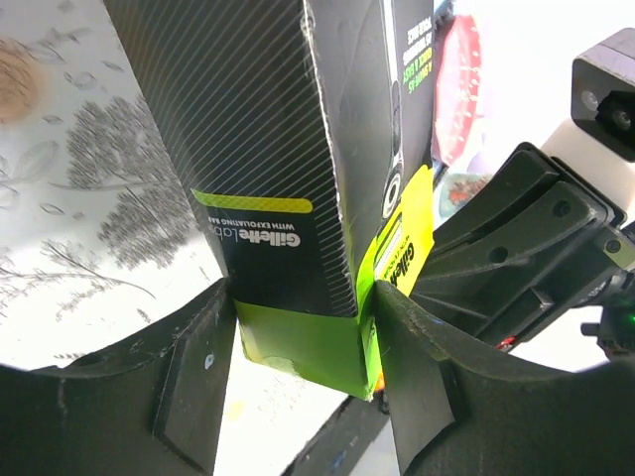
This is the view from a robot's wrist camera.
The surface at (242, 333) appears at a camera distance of 0.146 meters.
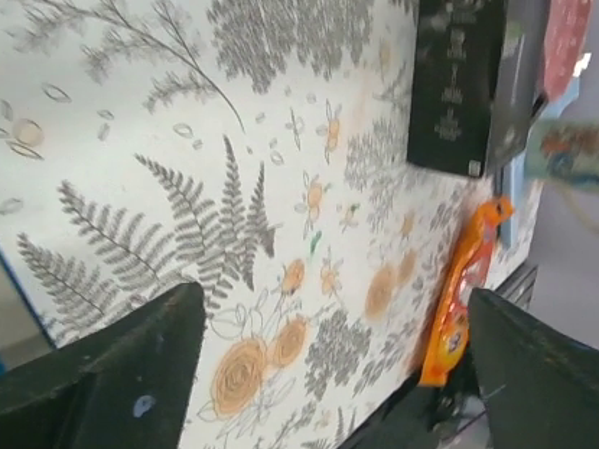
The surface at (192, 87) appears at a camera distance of 0.211 meters.
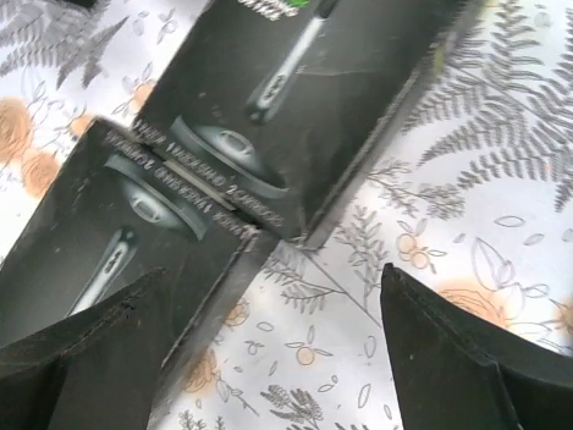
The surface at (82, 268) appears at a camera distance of 0.220 meters.
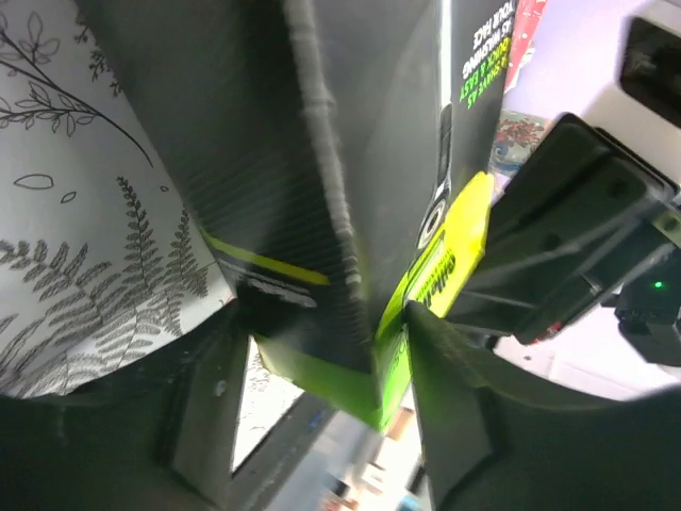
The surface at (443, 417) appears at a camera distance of 0.099 meters.
